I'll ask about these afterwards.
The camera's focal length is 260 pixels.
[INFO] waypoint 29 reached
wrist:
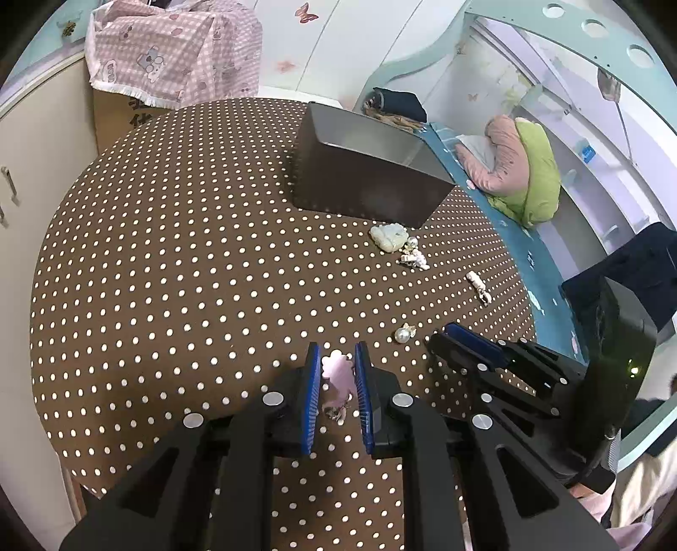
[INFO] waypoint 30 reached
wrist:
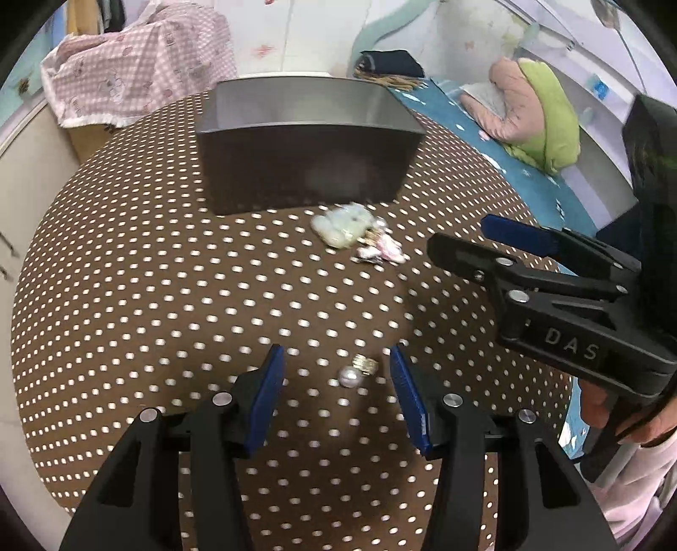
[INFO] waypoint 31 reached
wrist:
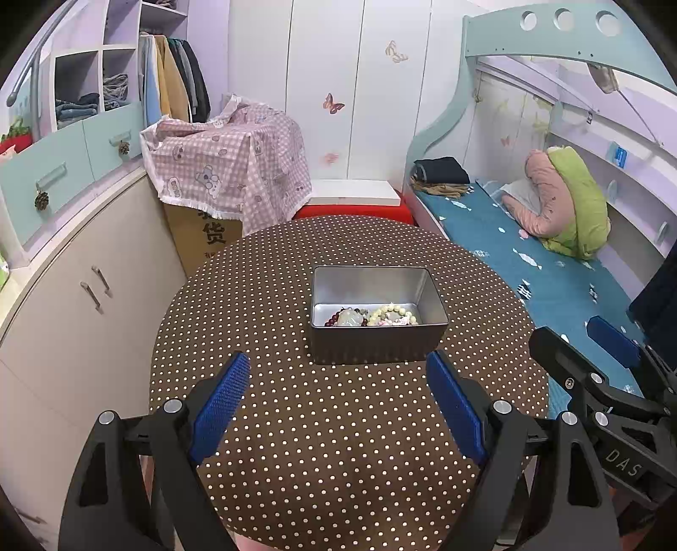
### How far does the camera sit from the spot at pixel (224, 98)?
about 110.3 cm

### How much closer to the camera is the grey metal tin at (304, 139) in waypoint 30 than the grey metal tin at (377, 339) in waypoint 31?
12.9 cm

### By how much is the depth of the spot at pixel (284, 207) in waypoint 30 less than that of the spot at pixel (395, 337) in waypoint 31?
8.2 cm

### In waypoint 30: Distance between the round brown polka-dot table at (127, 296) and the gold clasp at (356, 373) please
about 15.0 cm

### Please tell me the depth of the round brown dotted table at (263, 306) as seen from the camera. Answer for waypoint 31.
about 35.6 cm

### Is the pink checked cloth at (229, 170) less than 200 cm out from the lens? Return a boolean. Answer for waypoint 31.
true

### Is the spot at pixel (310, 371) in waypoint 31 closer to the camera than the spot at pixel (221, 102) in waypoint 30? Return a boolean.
false

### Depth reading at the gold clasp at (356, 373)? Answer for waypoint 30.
about 12.8 cm

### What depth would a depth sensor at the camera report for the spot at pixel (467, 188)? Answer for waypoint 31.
about 142.8 cm

